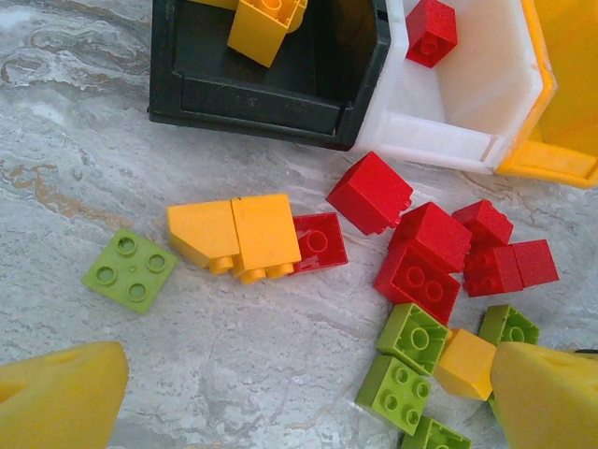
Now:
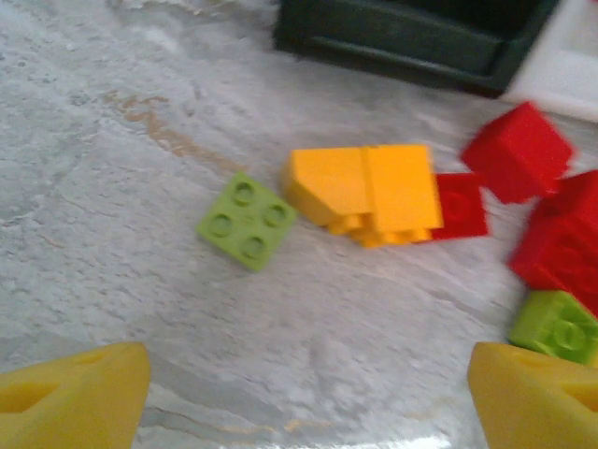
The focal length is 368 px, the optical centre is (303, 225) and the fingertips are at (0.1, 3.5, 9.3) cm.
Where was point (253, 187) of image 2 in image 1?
[134, 240]
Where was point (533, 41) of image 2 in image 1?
[367, 107]
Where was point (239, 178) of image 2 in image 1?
[121, 233]
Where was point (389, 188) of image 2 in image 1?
[254, 232]
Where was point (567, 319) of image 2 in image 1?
[419, 325]
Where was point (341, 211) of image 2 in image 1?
[211, 255]
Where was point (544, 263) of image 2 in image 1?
[397, 281]
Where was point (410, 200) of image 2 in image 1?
[273, 241]
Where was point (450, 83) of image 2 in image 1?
[308, 141]
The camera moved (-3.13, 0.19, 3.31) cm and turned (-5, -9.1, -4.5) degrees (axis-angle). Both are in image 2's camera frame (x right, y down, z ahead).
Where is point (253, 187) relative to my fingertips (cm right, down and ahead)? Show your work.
Match in image 1: (134, 240)
Lens distortion: small
Corrected for the turn = (134, 240) rotated by (5, 9.1, 4.5) degrees = (201, 198)
Shift in x = 201 - 253 = -52 px
Pixels from centre = 201 - 303 = -102 px
Depth = (focal length * move right - pixels from centre * move ahead) / shift = (368 * (-3.13) - (-102) * 3.31) / (-52) = (-1151.84 - (-337.62)) / (-52) = -814.22 / (-52) = 15.7 cm
Right of the camera = (x - centre x) * depth / focal length = (253 - 303) * 15.7 / 368 = -2.1 cm
Down from the camera = (y - centre y) * depth / focal length = (187 - 225) * 15.7 / 368 = -1.6 cm
From the fingertips = (right, down, depth) - fingertips = (-2.1, -1.6, 15.7) - (0.1, 3.5, 9.3) = (-2.2, -5.1, 6.4) cm
Would closing now pinch that exact spot? no
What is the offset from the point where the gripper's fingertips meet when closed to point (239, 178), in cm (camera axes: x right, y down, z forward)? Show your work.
Match in image 1: (121, 233)
Lens distortion: small
Corrected for the turn = (121, 233) rotated by (5, 9.1, 4.5) degrees = (190, 190)
Shift in x = 190 - 239 = -49 px
Pixels from centre = 190 - 303 = -113 px
Depth = (focal length * move right - pixels from centre * move ahead) / shift = (368 * (-3.13) - (-113) * 3.31) / (-49) = (-1151.84 - (-374.03)) / (-49) = -777.81 / (-49) = 15.9 cm
Right of the camera = (x - centre x) * depth / focal length = (239 - 303) * 15.9 / 368 = -2.8 cm
Down from the camera = (y - centre y) * depth / focal length = (178 - 225) * 15.9 / 368 = -2.0 cm
From the fingertips = (right, down, depth) - fingertips = (-2.8, -2.0, 15.9) - (0.1, 3.5, 9.3) = (-2.9, -5.5, 6.6) cm
Would closing now pinch that exact spot? no
